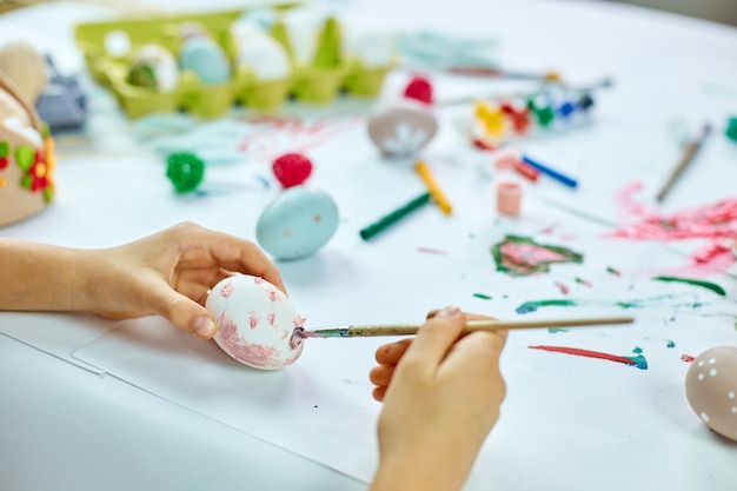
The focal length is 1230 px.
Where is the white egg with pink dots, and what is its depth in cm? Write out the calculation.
Pixel: (254, 322)
Edges: (220, 282), (291, 363)
Apparent size = sqrt((291 - 220)^2 + (363 - 282)^2) = 108 px
Real size ≈ 6.0 cm
Depth = focal length * real size / apparent size = 1230 * 6.0 / 108 = 68.3 cm
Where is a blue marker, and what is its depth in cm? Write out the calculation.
Pixel: (550, 172)
Edges: (522, 158), (577, 186)
Apparent size = sqrt((577 - 522)^2 + (186 - 158)^2) = 62 px
Real size ≈ 4.7 cm
Depth = focal length * real size / apparent size = 1230 * 4.7 / 62 = 93.2 cm
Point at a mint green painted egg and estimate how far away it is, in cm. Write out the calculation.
Pixel: (297, 223)
Edges: (260, 245), (333, 201)
Apparent size = sqrt((333 - 260)^2 + (245 - 201)^2) = 85 px
Real size ≈ 5.6 cm
Depth = focal length * real size / apparent size = 1230 * 5.6 / 85 = 81.0 cm
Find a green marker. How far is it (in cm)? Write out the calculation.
Pixel: (394, 217)
Edges: (360, 236), (429, 196)
Apparent size = sqrt((429 - 360)^2 + (236 - 196)^2) = 80 px
Real size ≈ 5.5 cm
Depth = focal length * real size / apparent size = 1230 * 5.5 / 80 = 84.6 cm
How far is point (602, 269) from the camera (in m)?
0.806
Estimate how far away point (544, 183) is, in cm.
93.0
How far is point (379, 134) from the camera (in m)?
0.949
